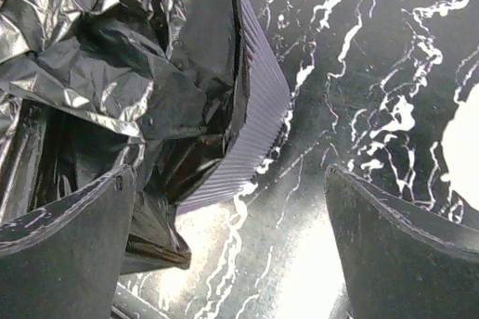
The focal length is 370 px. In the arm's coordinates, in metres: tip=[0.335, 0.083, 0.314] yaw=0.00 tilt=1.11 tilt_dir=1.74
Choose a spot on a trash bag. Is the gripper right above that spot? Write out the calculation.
Trash bag: at (90, 55)
Spot straight below the gripper: (319, 194)
Offset right in the picture ~ -0.077 m
Offset up in the picture ~ 0.064 m
Picture right, in the arm's axes = (cos(yaw), sin(yaw)) = (cos(0.00), sin(0.00)) = (1.000, 0.000)
Picture up, in the arm's axes = (-sin(yaw), cos(yaw)) = (0.000, 1.000)
Move = offset right * picture right + offset up * picture up = -0.077 * (1.000, 0.000) + 0.064 * (0.000, 1.000) = (-0.077, 0.064) m
Goal = tip + move = (0.335, 0.083) + (-0.077, 0.064) = (0.258, 0.147) m
Distance to move = sqrt((-0.077)**2 + 0.064**2) = 0.100 m
Lined up (within 0.02 m)? 0.100 >= 0.02, so no
